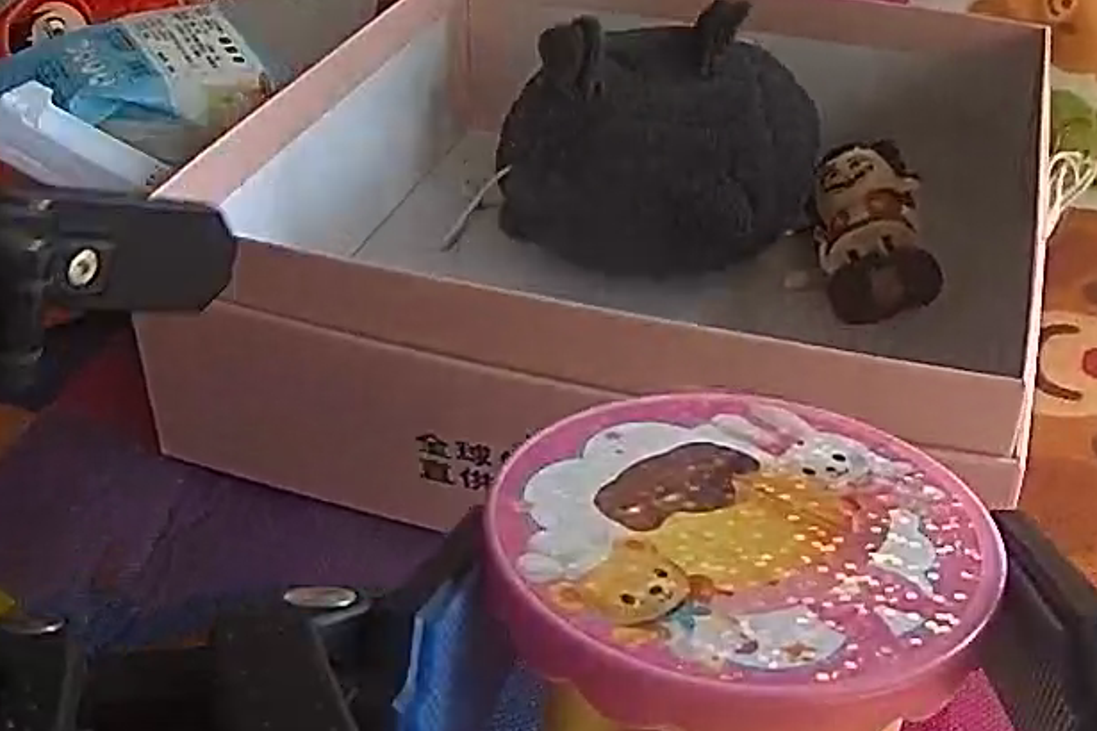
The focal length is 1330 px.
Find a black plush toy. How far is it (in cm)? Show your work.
Location: (651, 154)
Opposite edges: (500, 138), (819, 138)
Size in pixels = 819 - 500 = 319 px
Real size ≈ 8.9 cm
Depth = focal length · real size / size in pixels = 1330 · 8.9 / 319 = 37.1 cm
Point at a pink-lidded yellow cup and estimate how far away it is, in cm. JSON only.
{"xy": [741, 589], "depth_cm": 11.2}
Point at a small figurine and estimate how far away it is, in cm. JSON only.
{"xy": [869, 250], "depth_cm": 37.2}
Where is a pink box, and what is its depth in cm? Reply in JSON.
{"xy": [373, 364], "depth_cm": 27.3}
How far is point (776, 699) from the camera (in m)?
0.101
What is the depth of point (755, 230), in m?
0.362
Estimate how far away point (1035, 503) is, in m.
0.314
